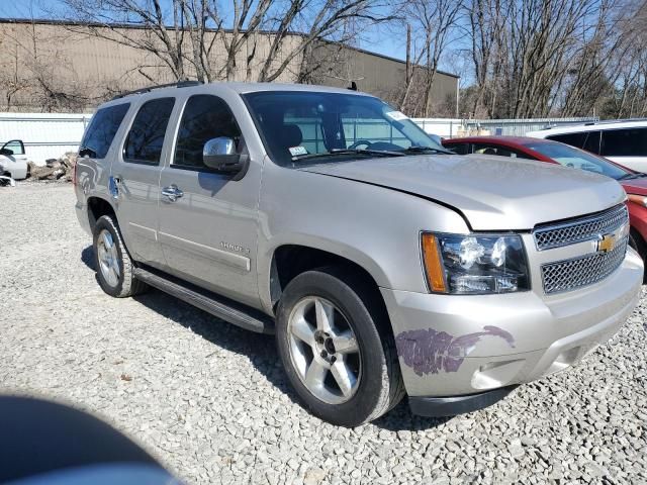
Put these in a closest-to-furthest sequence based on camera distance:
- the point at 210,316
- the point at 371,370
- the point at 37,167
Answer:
the point at 371,370 < the point at 210,316 < the point at 37,167

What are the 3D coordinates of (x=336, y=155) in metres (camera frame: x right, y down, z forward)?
(0.08, -0.56, 3.39)

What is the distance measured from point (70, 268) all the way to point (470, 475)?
5.68 m

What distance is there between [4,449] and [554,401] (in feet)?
9.61

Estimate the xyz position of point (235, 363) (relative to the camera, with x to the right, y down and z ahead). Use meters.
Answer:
(-0.64, 0.87, 3.82)

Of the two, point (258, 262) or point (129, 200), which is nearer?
point (258, 262)

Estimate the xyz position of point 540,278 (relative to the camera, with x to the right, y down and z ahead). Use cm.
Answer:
(99, 16, 242)

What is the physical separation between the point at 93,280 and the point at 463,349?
4.94 meters

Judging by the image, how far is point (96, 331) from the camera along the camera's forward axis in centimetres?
449

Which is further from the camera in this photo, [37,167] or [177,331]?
[37,167]

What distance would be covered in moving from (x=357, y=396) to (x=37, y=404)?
1570mm

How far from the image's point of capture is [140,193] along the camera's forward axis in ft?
14.4

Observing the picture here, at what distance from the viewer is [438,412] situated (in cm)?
251

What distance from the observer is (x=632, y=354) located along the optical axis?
3850 millimetres

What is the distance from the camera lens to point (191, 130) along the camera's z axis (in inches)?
155

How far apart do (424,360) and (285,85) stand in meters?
2.49

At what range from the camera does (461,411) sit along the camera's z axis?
8.21ft

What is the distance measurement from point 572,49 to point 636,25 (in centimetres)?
365

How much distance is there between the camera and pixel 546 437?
287cm

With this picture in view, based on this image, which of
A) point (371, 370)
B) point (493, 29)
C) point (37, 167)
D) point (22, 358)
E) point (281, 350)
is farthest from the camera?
point (493, 29)

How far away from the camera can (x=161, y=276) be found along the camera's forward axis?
15.1ft

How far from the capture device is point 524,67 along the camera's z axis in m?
32.5

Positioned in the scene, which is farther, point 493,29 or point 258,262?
point 493,29
